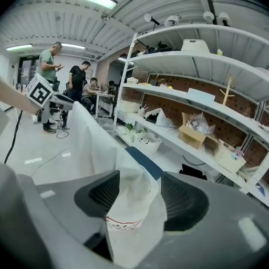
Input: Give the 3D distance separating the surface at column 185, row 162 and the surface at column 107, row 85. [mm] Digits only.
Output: 2661
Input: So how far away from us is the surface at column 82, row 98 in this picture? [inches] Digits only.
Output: 80.1
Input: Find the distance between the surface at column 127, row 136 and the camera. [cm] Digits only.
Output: 135.9
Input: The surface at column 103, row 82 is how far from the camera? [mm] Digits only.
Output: 3112
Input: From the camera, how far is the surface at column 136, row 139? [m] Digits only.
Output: 1.046
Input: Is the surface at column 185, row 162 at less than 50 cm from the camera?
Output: no
